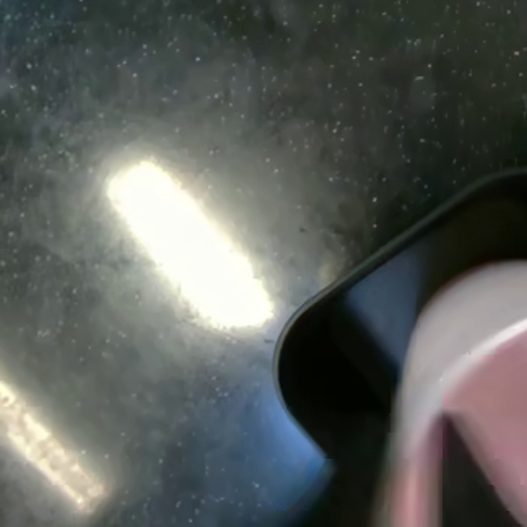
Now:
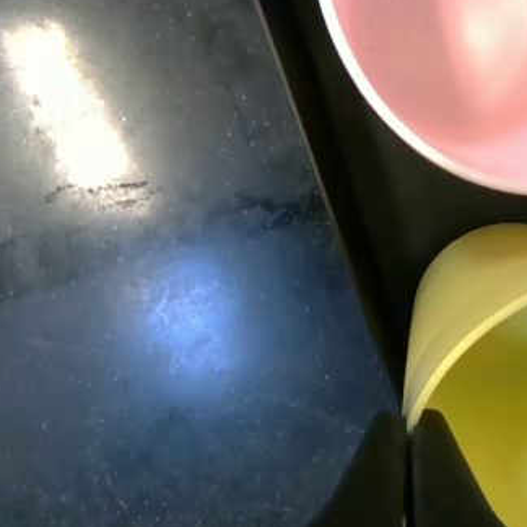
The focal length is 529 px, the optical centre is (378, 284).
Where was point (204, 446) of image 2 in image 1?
out of view
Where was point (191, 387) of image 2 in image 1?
out of view
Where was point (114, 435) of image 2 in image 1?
out of view
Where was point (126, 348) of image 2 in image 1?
out of view
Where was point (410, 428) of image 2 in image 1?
on the gripper
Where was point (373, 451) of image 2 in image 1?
on the gripper
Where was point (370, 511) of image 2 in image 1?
on the gripper
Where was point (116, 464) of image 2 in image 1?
out of view
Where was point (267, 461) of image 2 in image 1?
out of view
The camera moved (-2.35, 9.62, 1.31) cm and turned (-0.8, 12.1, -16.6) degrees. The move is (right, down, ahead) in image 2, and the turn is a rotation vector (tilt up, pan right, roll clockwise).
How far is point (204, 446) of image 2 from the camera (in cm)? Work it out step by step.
Match in image 1: out of view, so can't triangulate
Estimated depth ≈ 18.6 cm
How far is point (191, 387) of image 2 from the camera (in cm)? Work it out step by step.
Match in image 1: out of view, so can't triangulate
Estimated depth ≈ 17.9 cm
